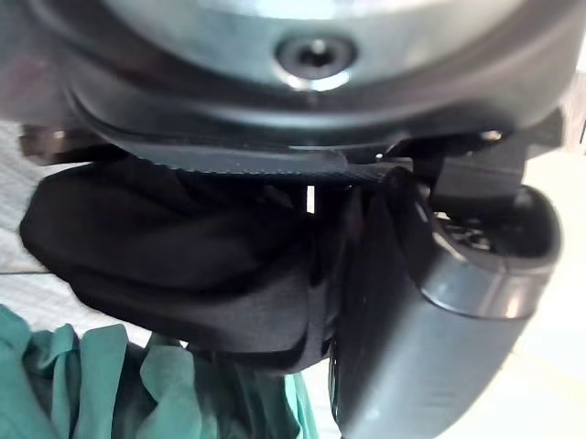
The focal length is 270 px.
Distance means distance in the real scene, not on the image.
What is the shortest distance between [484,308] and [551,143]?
1.30 inches

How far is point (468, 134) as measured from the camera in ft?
0.163

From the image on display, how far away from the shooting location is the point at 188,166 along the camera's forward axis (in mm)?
65

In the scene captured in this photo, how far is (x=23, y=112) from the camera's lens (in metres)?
0.061

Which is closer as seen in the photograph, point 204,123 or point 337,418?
point 204,123

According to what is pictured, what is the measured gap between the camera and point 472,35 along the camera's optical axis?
36 millimetres

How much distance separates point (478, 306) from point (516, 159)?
2.8cm

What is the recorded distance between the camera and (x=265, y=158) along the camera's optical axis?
5.9 centimetres

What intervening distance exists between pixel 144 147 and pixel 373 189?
2.20 inches

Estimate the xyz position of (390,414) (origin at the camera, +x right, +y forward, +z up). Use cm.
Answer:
(1.9, 6.2, -4.1)

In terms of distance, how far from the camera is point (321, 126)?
49mm

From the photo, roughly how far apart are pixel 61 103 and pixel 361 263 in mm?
77

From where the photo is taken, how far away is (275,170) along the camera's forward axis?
2.53 inches

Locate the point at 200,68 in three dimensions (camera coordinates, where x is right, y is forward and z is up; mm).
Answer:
(-17, 44, 27)

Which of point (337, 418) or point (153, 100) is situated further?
point (337, 418)

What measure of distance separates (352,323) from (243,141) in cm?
5.2

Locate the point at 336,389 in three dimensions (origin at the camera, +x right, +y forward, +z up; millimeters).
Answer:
(9, 82, -47)

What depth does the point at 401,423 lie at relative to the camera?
2.49 inches

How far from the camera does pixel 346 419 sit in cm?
7.1

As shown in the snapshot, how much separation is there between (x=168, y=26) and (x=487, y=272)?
6.0 centimetres
